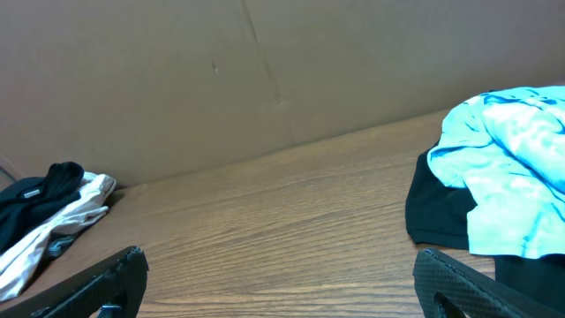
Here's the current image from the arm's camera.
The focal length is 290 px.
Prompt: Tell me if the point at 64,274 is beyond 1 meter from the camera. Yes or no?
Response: no

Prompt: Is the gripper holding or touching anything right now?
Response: No, nothing appears to be held between its fingers.

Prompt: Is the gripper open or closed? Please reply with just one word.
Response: Open

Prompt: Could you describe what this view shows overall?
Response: A wooden surface with visible grain sits in front of a plain beige-brown wall. A pile of black and white cloth lies on the left, and a light blue and white patterned cloth lies with black fabric on the right. Two dark gripper fingers reach in from the lower corners.

